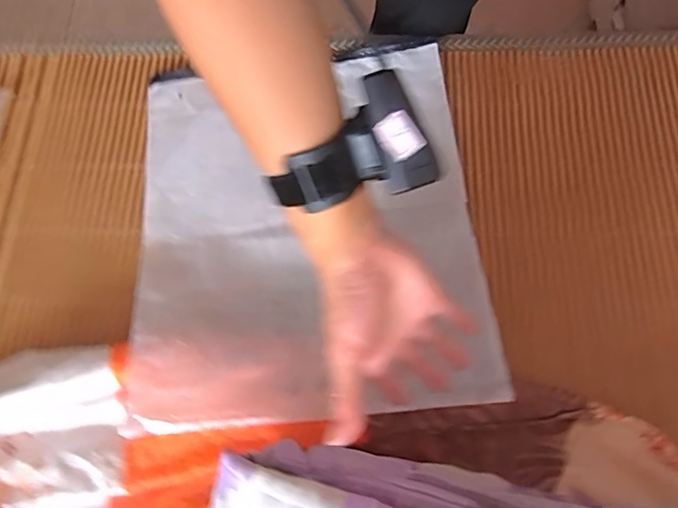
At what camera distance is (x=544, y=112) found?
59.6 centimetres

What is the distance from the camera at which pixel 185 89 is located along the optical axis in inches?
23.49

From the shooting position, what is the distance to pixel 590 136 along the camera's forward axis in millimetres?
585

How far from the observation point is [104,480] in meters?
0.434

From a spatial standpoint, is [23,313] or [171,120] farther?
[171,120]

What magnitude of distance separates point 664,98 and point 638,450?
404mm

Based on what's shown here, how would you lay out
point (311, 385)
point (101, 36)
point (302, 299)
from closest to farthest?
point (311, 385) → point (302, 299) → point (101, 36)

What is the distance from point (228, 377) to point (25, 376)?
18.1 cm

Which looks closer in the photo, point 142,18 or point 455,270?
point 455,270

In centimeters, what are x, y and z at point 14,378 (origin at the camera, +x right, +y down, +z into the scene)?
(-29.3, 11.2, 46.1)

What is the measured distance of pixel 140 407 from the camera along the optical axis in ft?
1.435

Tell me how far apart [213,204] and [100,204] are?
4.96 inches

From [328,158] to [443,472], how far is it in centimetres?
20.6

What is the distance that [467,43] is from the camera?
0.611 m

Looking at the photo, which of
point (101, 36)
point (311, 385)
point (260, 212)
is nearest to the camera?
point (311, 385)

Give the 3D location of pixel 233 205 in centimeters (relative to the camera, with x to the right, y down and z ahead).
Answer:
(-11.5, -5.3, 55.9)

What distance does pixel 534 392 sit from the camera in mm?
468

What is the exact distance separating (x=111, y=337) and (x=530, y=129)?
50.9 centimetres

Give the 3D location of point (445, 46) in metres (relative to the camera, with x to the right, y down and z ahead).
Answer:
(0.128, -0.249, 0.613)

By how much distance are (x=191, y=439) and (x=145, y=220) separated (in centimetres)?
23.7

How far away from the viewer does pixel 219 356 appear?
0.475m

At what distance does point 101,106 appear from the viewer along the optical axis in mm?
606

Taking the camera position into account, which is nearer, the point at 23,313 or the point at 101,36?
the point at 23,313
